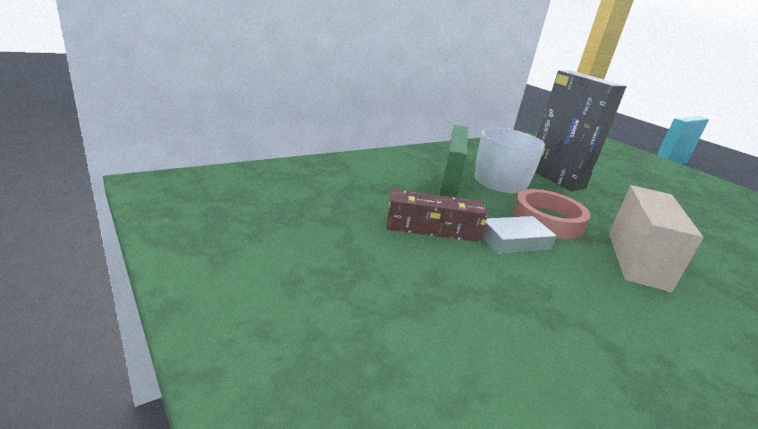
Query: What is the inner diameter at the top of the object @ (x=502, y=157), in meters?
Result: 0.09 meters.
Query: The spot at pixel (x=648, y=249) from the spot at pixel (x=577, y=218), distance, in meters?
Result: 0.10 meters.
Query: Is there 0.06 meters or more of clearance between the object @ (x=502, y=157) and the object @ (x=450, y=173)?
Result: Nope.
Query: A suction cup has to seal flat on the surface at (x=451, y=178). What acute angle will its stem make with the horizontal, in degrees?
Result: 0 deg.
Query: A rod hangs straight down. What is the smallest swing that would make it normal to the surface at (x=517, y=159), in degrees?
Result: 89 deg.
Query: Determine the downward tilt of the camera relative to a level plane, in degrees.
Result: 28 deg.
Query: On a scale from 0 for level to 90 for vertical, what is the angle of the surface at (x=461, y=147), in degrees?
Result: 0 deg.
